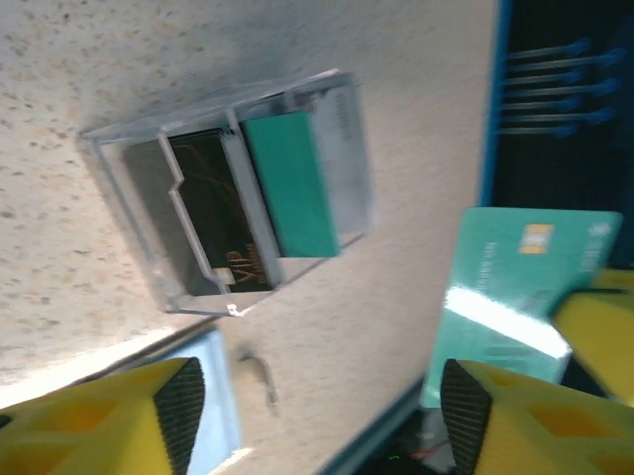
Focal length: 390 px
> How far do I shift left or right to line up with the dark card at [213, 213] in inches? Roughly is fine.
left by 2 inches
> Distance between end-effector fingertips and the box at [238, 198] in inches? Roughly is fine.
approx. 4 inches
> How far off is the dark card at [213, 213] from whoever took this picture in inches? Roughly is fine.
approx. 8 inches
